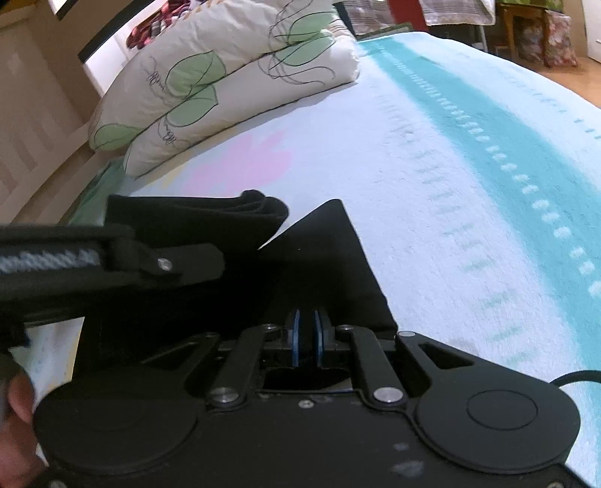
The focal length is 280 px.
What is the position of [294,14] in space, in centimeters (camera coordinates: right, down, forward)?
(-2.5, -43.5, 38.9)

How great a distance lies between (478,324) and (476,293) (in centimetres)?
2.2

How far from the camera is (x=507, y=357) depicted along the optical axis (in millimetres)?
119

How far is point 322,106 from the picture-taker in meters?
0.433

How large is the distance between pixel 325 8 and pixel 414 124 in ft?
1.086

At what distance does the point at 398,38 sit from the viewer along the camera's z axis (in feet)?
2.118

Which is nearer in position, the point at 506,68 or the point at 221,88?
the point at 506,68

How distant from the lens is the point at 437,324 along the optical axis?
0.150m

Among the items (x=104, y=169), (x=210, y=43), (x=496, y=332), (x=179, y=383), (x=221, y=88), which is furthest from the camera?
(x=104, y=169)

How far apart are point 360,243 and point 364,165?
0.112 m

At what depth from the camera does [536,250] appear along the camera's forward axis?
0.482ft

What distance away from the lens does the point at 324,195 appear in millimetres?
270

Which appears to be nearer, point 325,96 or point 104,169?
point 325,96

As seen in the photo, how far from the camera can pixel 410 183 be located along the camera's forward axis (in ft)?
0.771

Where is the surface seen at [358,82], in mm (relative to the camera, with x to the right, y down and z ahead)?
(96, -317, 464)

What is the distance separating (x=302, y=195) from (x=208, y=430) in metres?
0.256

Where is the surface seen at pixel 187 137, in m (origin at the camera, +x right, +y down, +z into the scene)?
(-0.264, -0.246, 0.544)

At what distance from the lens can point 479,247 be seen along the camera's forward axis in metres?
0.170

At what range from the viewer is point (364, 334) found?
0.093 metres

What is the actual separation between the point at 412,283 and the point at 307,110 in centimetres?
38.3

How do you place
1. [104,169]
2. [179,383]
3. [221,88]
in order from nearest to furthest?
[179,383]
[221,88]
[104,169]

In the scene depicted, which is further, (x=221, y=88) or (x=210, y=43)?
(x=221, y=88)

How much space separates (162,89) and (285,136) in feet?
1.057
